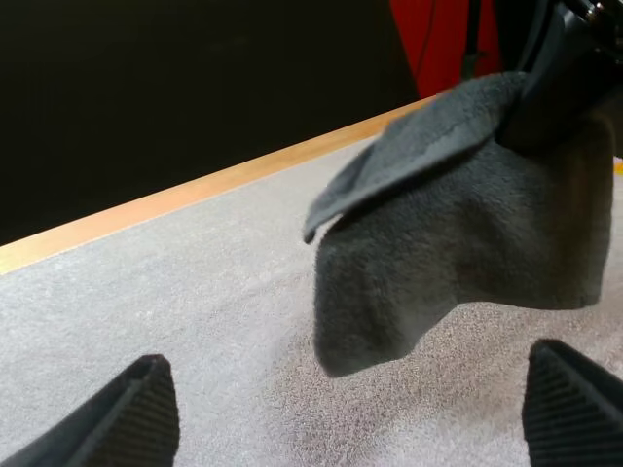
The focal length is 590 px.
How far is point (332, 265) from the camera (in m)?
0.28
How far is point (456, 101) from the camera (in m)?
0.29
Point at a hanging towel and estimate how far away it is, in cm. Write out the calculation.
Pixel: (458, 244)
Edge pixels: (425, 107), (481, 301)
Size in pixels = sqrt((481 - 425)^2 + (301 - 107)^2) = 202 px
Real size: about 10.3 cm
Depth = focal length * real size / size in pixels = 590 * 10.3 / 202 = 30.1 cm
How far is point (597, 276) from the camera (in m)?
0.30
